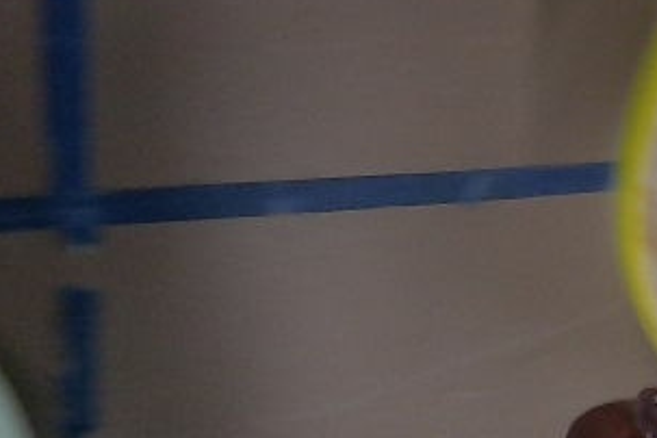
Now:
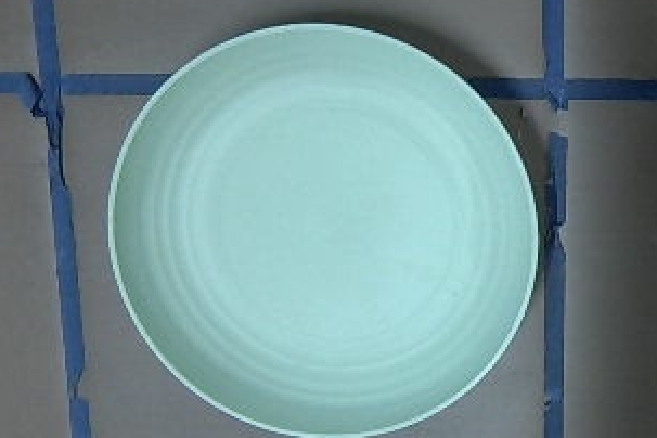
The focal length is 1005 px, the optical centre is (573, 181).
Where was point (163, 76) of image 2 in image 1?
out of view
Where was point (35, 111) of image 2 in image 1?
out of view
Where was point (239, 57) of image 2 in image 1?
out of view
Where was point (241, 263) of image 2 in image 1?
out of view
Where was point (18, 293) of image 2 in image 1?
out of view
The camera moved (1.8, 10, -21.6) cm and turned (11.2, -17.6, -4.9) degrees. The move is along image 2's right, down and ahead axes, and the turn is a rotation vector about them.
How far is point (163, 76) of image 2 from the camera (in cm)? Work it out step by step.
In image 1: out of view, so can't triangulate
Depth ≈ 48.1 cm
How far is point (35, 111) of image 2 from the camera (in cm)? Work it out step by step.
In image 1: out of view, so can't triangulate
Depth ≈ 48.2 cm
